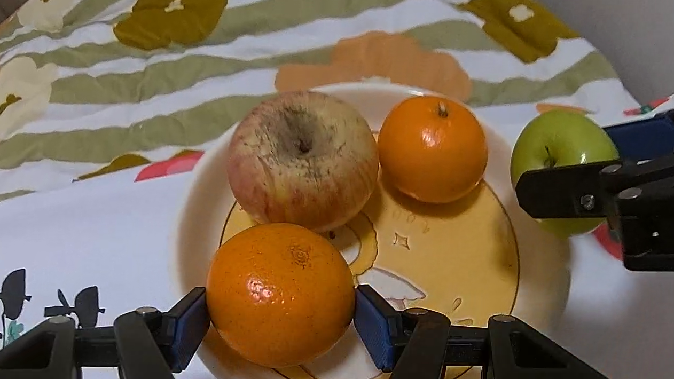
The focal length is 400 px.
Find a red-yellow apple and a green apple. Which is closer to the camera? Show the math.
Red-yellow apple: at (302, 157), depth: about 17.1 cm
Green apple: at (561, 149), depth: about 12.6 cm
Compare the depths: 12.6 < 17.1
Closer to the camera: green apple
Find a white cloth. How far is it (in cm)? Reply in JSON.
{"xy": [75, 240], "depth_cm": 23.9}
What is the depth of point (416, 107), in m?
0.193
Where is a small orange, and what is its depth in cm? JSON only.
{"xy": [433, 149], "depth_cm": 18.5}
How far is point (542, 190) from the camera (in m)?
0.119
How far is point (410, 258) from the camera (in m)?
0.198
